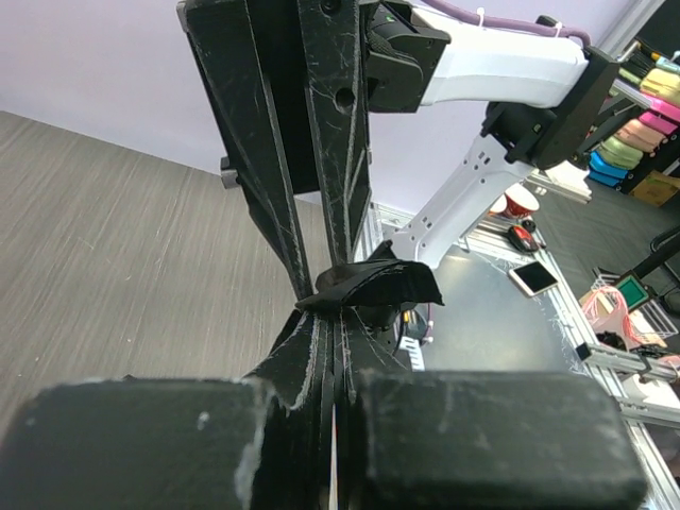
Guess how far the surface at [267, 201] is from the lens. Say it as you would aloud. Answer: one hundred sixty millimetres
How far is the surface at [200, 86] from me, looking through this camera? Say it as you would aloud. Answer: seven hundred four millimetres
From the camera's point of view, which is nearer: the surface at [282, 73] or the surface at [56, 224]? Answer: the surface at [282, 73]
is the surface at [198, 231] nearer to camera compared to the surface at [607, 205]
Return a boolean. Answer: true
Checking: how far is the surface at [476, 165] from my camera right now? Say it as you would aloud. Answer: four hundred eighty-two millimetres
